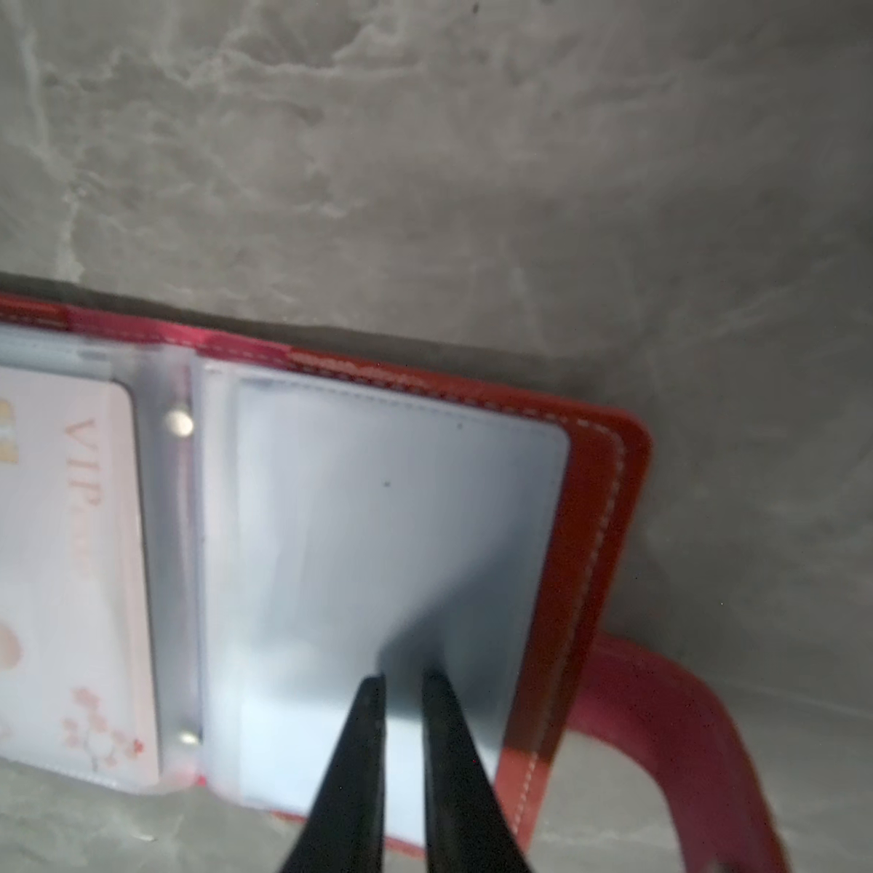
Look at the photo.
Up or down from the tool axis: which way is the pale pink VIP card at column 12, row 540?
Move up.
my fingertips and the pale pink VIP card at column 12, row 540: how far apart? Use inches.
Looks like 3 in.
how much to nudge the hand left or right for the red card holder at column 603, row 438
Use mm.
Should be 33 mm to the right.
